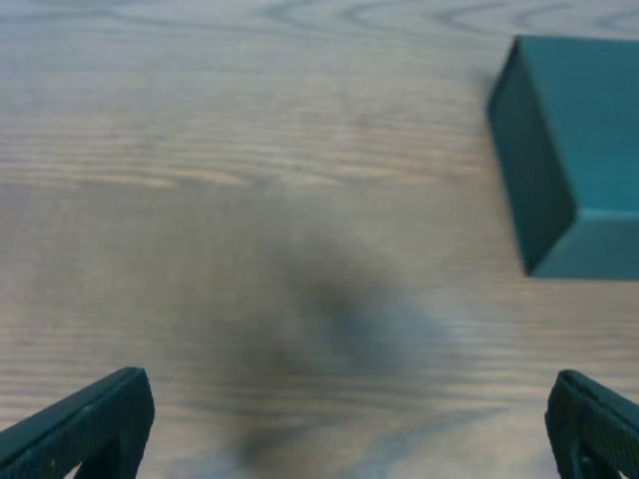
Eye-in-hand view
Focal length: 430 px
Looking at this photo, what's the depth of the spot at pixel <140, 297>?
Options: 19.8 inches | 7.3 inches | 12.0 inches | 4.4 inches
12.0 inches
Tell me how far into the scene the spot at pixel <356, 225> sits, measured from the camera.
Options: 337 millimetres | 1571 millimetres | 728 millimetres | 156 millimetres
337 millimetres
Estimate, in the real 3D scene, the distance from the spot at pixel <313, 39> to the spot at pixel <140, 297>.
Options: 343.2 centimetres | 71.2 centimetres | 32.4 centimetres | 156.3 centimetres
32.4 centimetres
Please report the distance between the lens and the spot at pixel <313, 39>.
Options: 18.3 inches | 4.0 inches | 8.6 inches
18.3 inches
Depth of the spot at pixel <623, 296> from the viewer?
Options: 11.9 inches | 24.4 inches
11.9 inches
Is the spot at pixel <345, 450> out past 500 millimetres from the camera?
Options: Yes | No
No
